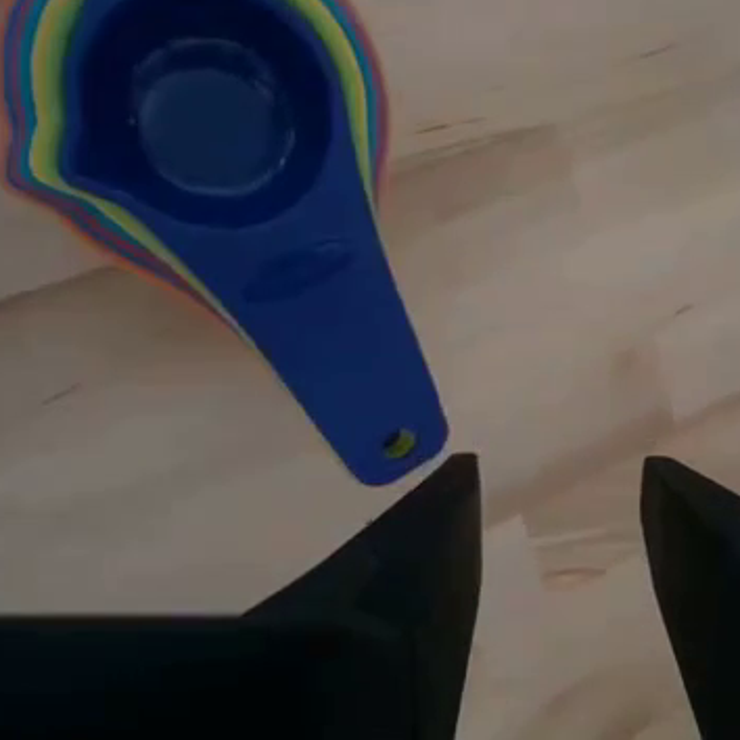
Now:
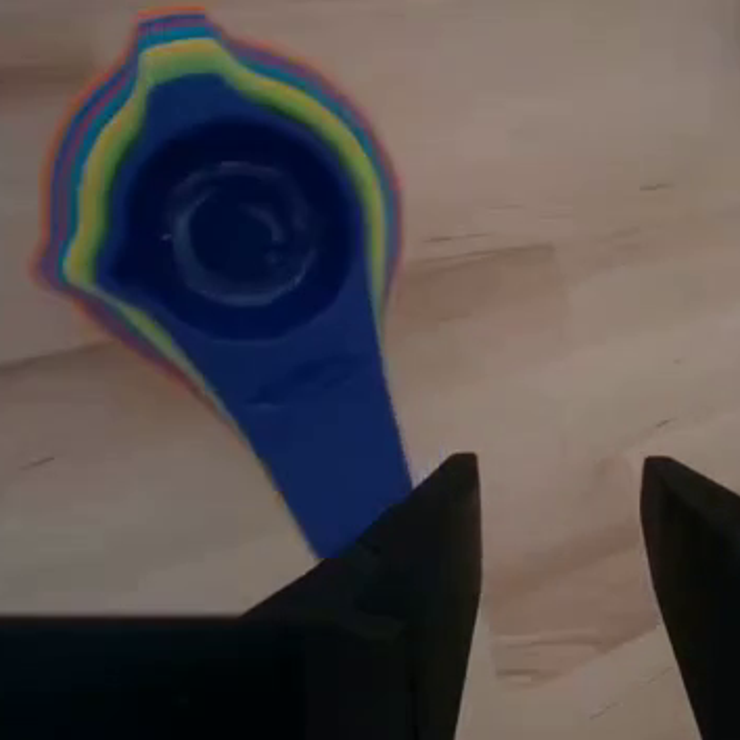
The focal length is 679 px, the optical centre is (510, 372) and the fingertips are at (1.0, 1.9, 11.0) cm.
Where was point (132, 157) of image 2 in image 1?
[81, 30]
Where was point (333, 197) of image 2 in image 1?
[305, 68]
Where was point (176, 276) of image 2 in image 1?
[148, 165]
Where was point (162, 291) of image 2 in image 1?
[134, 181]
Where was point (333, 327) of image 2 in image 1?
[323, 211]
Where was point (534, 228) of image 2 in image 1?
[530, 109]
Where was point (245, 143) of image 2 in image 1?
[204, 12]
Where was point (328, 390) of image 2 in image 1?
[327, 281]
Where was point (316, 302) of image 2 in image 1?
[301, 183]
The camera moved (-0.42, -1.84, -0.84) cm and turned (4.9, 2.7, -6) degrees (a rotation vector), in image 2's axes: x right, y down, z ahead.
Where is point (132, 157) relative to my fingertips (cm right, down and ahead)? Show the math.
In image 1: (81, 30)
Lens distortion: small
Without the rotation = (81, 30) rotated by (-4.9, -2.7, 6) degrees = (89, 48)
Disparity in y = 48 - 157 = -109 px
Pixels from centre = 48 - 372 = -324 px
Depth = (focal length * move down - pixels from centre * move ahead) / disparity = (679 * (-1.84) - (-324) * (-0.84)) / (-109) = (-1249.36 - 272.16) / (-109) = -1521.52 / (-109) = 14.0 cm
Right of the camera = (x - centre x) * depth / focal length = (132 - 510) * 14.0 / 679 = -7.8 cm
Down from the camera = (y - centre y) * depth / focal length = (157 - 372) * 14.0 / 679 = -4.4 cm
Offset = (right, down, depth) - fingertips = (-7.8, -4.4, 14.0) - (1.0, 1.9, 11.0) = (-8.8, -6.3, 3.0) cm
Is that point where the fingertips would close? no
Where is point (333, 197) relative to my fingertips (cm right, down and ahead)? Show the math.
In image 1: (305, 68)
Lens distortion: small
Without the rotation = (305, 68) rotated by (-4.9, -2.7, 6) degrees = (307, 111)
Disparity in y = 111 - 197 = -86 px
Pixels from centre = 111 - 372 = -261 px
Depth = (focal length * move down - pixels from centre * move ahead) / disparity = (679 * (-1.84) - (-261) * (-0.84)) / (-86) = (-1249.36 - 219.24) / (-86) = -1468.6 / (-86) = 17.1 cm
Right of the camera = (x - centre x) * depth / focal length = (333 - 510) * 17.1 / 679 = -4.5 cm
Down from the camera = (y - centre y) * depth / focal length = (197 - 372) * 17.1 / 679 = -4.4 cm
Offset = (right, down, depth) - fingertips = (-4.5, -4.4, 17.1) - (1.0, 1.9, 11.0) = (-5.5, -6.3, 6.1) cm
Is that point where the fingertips would close? no
